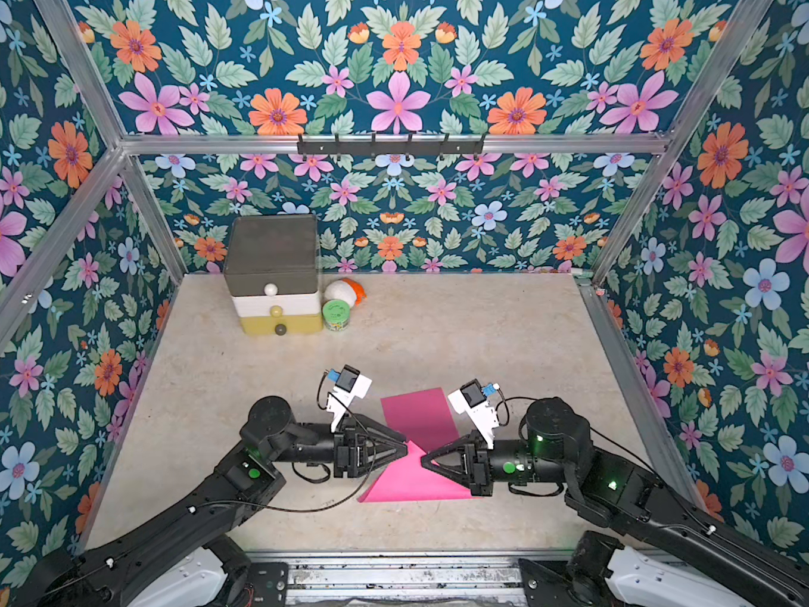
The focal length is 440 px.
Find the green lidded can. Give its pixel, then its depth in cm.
(336, 314), 107.0 cm
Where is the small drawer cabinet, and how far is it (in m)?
(271, 276), 0.945 m
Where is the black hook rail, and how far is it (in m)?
(374, 148), 0.948 m
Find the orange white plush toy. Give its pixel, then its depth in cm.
(341, 288), 111.3 cm
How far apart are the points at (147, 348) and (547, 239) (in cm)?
108.6
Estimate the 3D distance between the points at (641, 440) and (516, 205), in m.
0.61
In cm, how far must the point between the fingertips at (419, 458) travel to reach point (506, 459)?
12.5
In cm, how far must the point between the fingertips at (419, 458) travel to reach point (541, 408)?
19.6
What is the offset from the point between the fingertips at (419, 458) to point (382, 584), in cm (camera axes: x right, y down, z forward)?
-5.0, 25.9, 11.8
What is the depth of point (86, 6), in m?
0.76
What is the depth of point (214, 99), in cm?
88.4
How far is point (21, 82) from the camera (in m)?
0.71
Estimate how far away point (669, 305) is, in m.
0.98
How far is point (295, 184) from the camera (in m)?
1.04
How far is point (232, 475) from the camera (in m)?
0.58
